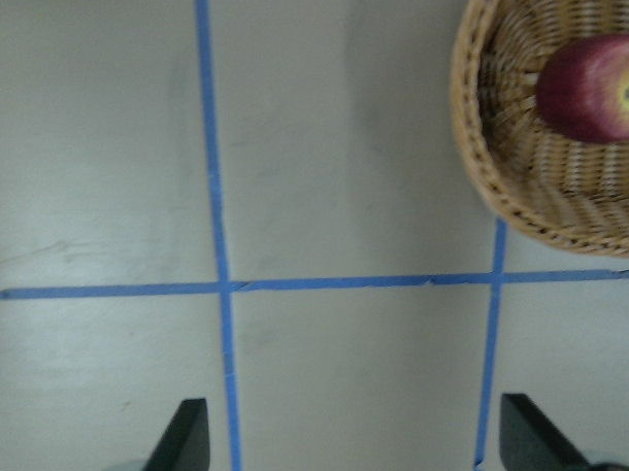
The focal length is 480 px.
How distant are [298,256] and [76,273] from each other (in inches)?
7.11

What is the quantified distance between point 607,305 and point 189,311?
14.69 inches

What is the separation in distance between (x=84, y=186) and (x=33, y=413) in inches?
8.41

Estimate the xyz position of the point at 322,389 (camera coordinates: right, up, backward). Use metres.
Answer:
(0.007, -0.139, -0.436)

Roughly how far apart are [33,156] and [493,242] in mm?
374

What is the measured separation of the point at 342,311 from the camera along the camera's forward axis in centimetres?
41.6

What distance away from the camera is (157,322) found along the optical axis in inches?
16.01

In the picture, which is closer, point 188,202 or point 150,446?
point 188,202

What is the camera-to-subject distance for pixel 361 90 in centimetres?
36.7

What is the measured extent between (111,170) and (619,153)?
403 mm

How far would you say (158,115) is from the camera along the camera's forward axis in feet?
1.186

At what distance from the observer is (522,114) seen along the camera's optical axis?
37.3 cm

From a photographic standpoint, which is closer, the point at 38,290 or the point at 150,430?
the point at 38,290

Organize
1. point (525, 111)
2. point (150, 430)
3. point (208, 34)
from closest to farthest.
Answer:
1. point (208, 34)
2. point (525, 111)
3. point (150, 430)

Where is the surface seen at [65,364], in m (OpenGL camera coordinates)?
(-0.213, -0.110, -0.411)

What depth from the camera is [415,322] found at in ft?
1.391

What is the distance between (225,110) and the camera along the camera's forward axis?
36.4cm

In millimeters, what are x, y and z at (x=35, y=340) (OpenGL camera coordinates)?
(-235, -89, -403)

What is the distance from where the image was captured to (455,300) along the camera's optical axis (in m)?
0.421

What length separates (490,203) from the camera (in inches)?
12.82

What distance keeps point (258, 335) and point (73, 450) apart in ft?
0.665

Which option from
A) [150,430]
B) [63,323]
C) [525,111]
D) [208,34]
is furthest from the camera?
[150,430]

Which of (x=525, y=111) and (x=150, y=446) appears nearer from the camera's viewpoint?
(x=525, y=111)
